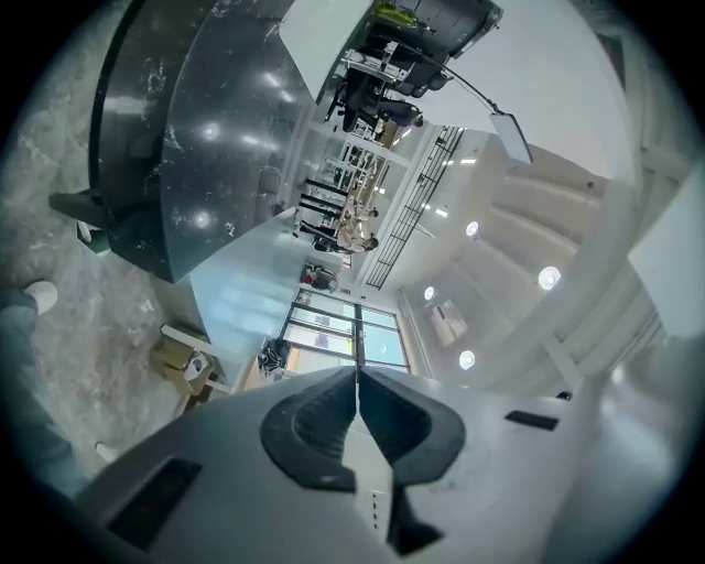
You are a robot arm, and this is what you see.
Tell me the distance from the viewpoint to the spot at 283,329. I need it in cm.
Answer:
496
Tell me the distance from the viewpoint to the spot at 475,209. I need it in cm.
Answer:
533
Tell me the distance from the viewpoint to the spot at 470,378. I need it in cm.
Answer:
393
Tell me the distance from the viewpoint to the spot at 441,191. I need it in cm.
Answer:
558
